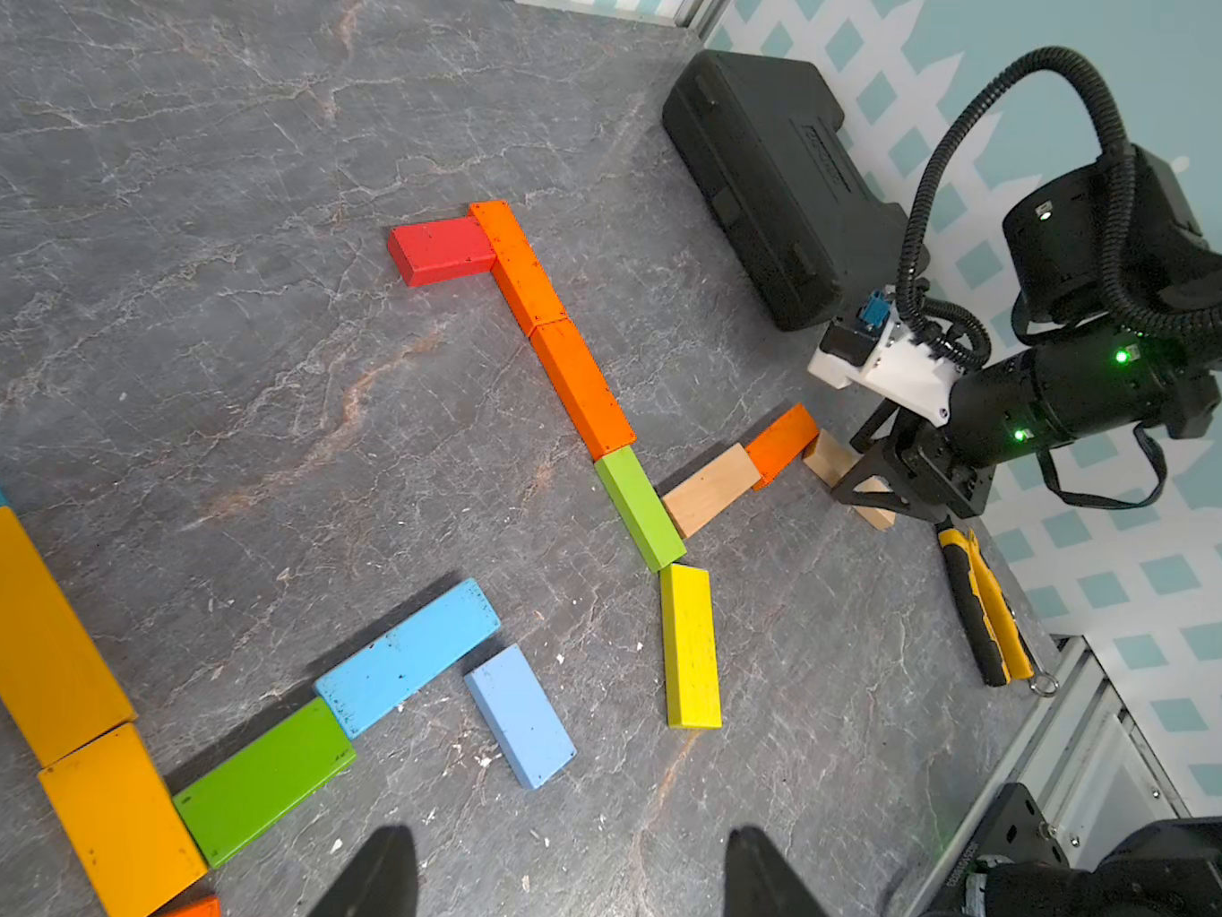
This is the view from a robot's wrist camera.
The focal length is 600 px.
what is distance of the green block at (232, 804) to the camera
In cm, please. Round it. 23
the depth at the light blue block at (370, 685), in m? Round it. 0.27
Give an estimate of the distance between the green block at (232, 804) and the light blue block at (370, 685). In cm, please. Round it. 6
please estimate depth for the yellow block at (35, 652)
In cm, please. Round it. 22
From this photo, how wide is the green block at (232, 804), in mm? 29
